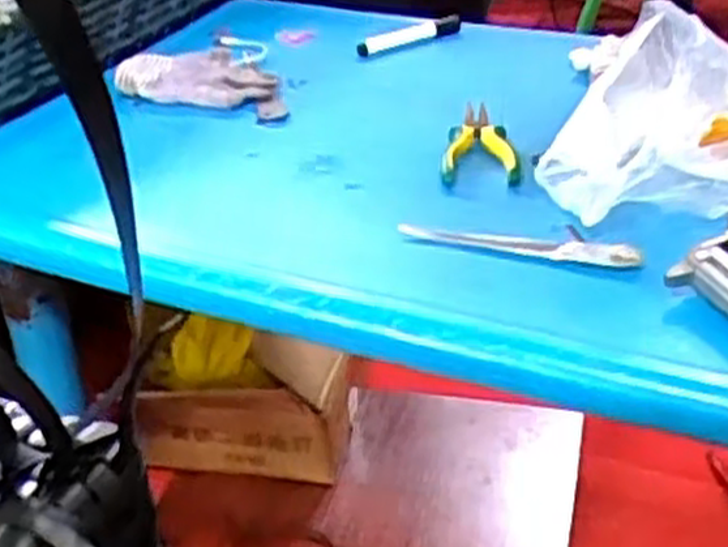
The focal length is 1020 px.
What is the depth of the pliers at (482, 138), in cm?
91.5
